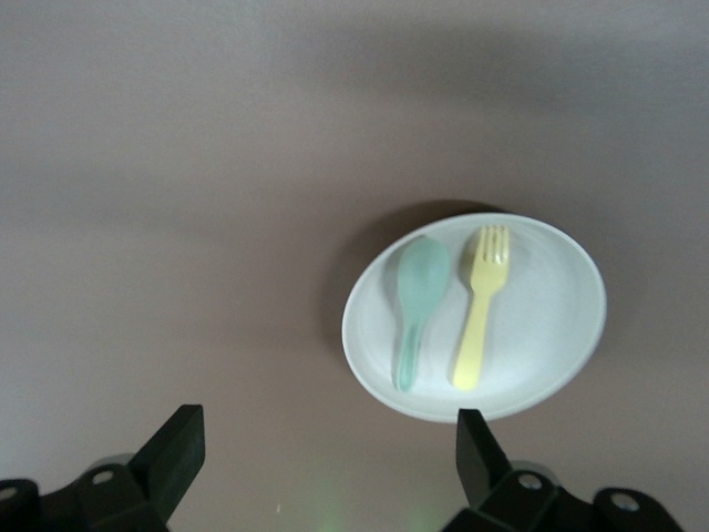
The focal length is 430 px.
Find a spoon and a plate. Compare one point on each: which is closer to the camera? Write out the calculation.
Spoon: pixel (424, 263), depth ≈ 30.2 cm
Plate: pixel (547, 315), depth ≈ 34.9 cm
Compare the depths: 30.2 < 34.9
Closer: spoon
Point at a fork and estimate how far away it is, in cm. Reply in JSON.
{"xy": [491, 263], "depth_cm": 31.3}
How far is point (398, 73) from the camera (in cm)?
25.9
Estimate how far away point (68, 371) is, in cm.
38.1
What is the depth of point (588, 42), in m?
0.250
